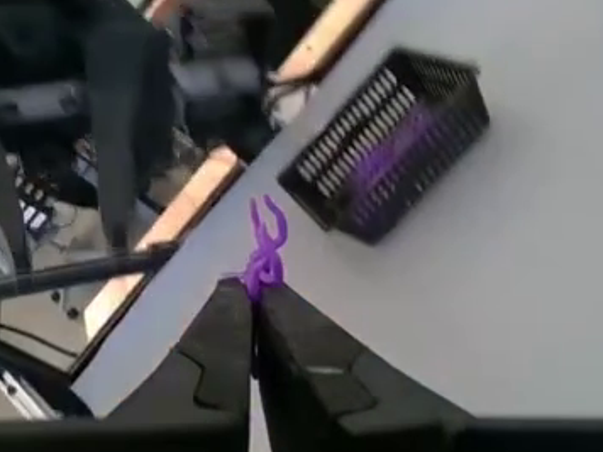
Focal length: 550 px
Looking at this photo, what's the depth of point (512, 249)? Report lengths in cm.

36.5 cm

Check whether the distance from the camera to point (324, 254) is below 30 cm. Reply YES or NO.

NO

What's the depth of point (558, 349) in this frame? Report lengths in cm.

31.1 cm

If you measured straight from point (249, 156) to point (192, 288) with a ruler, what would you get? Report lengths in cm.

16.3 cm

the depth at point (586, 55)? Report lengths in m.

0.414 m

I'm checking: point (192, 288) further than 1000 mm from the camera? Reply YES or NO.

NO

